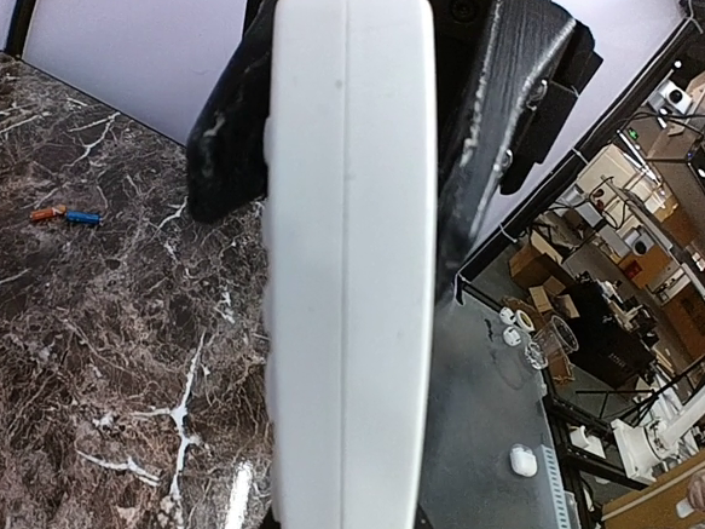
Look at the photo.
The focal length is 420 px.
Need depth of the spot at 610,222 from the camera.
71.7 centimeters, roughly.
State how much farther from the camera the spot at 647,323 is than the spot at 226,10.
265.3 centimeters more distance.
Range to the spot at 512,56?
About 6.5 centimeters from the camera.
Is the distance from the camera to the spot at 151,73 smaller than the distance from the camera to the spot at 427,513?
no
